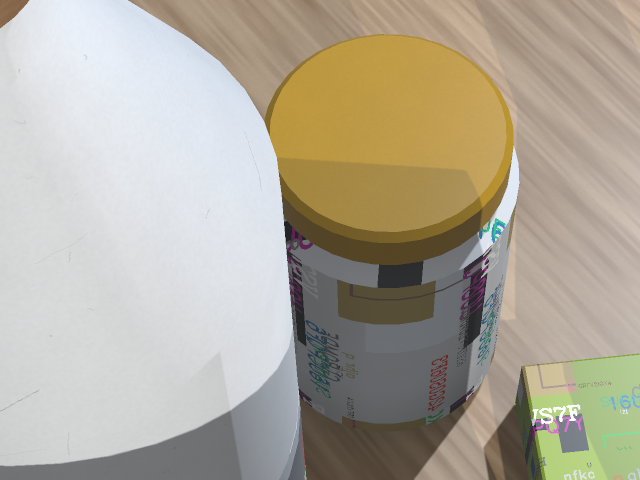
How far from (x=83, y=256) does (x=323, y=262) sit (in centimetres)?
18.8

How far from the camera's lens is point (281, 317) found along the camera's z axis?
0.965 ft

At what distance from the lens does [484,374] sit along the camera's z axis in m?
0.509

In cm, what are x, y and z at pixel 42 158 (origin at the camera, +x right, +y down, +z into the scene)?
(-3.9, -1.1, 23.3)

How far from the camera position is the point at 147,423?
263 millimetres

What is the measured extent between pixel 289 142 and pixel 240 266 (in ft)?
0.532

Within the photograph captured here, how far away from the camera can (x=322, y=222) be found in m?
0.414

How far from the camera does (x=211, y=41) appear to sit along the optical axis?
587 mm

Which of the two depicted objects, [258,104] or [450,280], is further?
[258,104]

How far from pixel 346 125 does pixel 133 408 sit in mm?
181

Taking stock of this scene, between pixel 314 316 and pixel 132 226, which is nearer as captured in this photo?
pixel 132 226

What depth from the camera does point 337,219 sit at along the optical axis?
413 mm

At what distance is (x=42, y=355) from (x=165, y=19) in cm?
35.7

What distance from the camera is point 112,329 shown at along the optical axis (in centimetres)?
25.0

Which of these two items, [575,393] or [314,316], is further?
[575,393]

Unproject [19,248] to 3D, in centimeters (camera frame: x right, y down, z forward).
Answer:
(-4.3, 0.1, 23.8)

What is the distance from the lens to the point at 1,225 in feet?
0.773

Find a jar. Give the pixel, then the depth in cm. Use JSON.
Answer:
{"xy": [393, 226], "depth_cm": 41.1}
